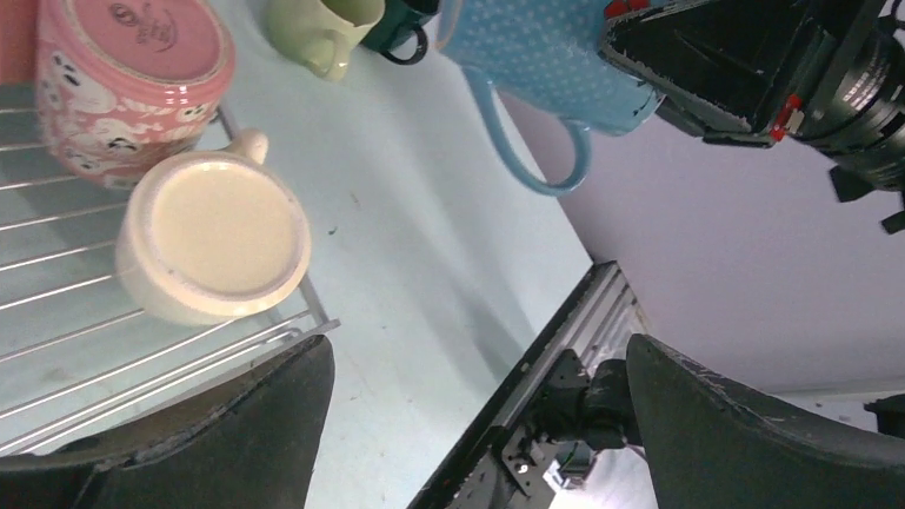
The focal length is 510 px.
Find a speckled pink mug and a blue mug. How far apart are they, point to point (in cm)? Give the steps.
Speckled pink mug: at (137, 55), depth ≈ 25.5 cm
Blue mug: at (520, 44), depth ≈ 22.7 cm
Gap across the image ≈ 19.3 cm
Depth gap = 25.5 − 22.7 = 2.8 cm
Straight-line distance = √(gap across the image² + depth gap²) = √(19.3² + 2.8²) = 19.5 cm
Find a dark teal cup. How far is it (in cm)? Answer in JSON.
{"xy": [403, 28], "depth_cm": 54.6}
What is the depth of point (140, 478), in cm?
6.6
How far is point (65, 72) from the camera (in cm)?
24.9
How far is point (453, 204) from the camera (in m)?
0.617
